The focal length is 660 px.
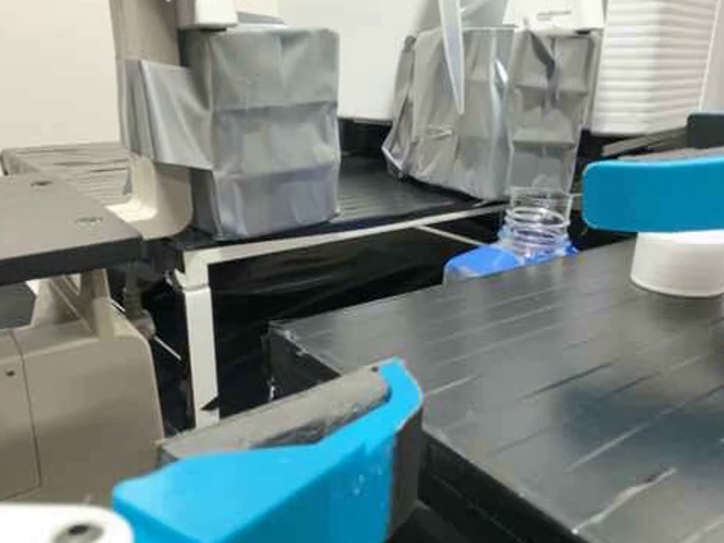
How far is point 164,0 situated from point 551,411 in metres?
0.27

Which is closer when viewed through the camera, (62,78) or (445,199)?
(445,199)

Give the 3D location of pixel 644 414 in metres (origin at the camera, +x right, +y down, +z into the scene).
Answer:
(0.083, 0.043, 0.202)

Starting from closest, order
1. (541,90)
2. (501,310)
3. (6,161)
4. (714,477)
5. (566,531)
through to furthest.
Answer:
1. (566,531)
2. (714,477)
3. (501,310)
4. (541,90)
5. (6,161)

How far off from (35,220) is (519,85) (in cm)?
30.5

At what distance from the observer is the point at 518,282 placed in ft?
1.02

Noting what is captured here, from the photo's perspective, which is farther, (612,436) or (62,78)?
(62,78)

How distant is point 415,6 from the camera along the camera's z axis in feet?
1.87

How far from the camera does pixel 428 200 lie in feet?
1.59

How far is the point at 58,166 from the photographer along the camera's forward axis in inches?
24.77

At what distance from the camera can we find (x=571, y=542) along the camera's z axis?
0.15 metres

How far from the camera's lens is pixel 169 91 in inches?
13.25

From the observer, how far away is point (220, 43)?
0.33m

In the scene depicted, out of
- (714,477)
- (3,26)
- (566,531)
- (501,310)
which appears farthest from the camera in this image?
(3,26)

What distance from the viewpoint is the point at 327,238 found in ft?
1.35

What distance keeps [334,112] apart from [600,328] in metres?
0.20

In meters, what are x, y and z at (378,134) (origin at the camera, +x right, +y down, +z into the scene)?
(0.016, -0.137, 0.669)

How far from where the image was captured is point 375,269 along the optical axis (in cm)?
77.9

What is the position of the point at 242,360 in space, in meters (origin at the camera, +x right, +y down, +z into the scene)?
(-0.104, 0.077, 0.569)

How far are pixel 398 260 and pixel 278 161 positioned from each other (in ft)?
1.46

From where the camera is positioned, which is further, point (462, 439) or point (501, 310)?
point (501, 310)

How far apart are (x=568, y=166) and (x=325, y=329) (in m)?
0.29

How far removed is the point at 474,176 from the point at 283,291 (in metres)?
0.30
